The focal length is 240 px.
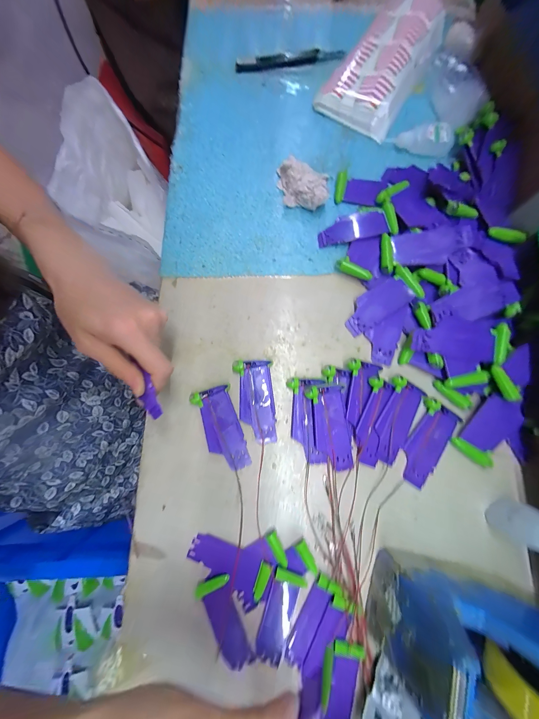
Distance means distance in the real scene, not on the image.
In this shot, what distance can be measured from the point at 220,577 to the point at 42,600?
618mm

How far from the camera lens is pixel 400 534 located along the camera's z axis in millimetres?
241

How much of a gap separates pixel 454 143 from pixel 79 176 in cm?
62.5

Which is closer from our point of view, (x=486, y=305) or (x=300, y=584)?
(x=300, y=584)

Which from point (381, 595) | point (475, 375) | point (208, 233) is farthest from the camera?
point (208, 233)

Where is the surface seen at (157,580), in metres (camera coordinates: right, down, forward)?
(-0.109, 0.216, 0.230)

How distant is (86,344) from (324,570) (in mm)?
297

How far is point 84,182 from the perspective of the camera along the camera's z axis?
46.0 centimetres

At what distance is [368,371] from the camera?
0.857ft

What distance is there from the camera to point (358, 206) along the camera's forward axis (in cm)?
29.9

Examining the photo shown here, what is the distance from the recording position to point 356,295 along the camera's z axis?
0.925ft

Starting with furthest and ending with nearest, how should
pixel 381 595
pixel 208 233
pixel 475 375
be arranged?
pixel 208 233 > pixel 475 375 > pixel 381 595

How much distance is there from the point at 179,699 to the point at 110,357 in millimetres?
224

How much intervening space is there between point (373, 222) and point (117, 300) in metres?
0.288

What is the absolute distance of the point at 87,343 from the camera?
0.188 metres

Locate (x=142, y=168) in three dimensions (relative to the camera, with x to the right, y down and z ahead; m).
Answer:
(-0.284, -0.426, 0.527)

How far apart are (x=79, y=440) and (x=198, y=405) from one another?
7.52 inches

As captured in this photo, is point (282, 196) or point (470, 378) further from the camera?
point (282, 196)

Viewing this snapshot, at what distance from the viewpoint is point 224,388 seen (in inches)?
10.19

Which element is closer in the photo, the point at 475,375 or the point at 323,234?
the point at 475,375

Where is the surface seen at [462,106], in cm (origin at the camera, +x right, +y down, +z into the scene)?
(26.1, -34.2, 31.9)

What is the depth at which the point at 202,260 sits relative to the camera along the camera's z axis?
287 mm

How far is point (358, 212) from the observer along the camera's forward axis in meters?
0.292
